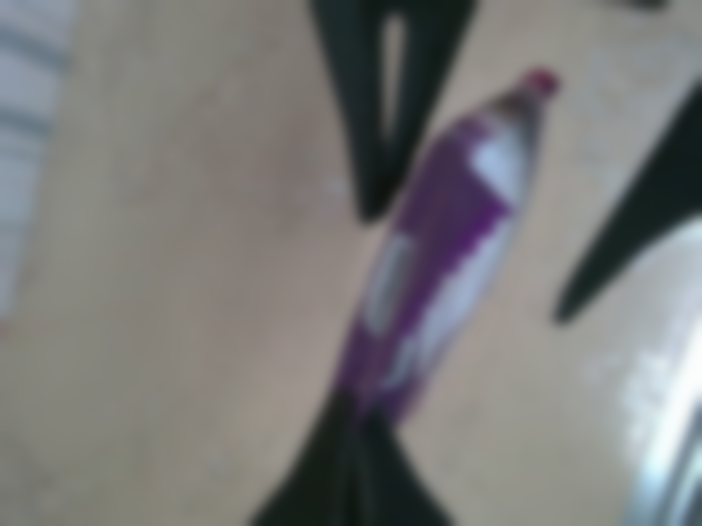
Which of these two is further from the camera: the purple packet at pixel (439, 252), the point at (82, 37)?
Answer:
the point at (82, 37)
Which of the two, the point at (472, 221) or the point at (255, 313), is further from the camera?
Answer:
the point at (255, 313)
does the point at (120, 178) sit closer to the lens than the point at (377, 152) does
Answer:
no
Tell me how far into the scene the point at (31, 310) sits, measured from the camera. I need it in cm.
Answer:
54.1 centimeters
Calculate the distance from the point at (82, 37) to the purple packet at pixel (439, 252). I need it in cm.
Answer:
61.2 centimeters
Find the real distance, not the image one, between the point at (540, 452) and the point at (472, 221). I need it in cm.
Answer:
34.0 centimeters
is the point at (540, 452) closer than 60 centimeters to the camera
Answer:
yes
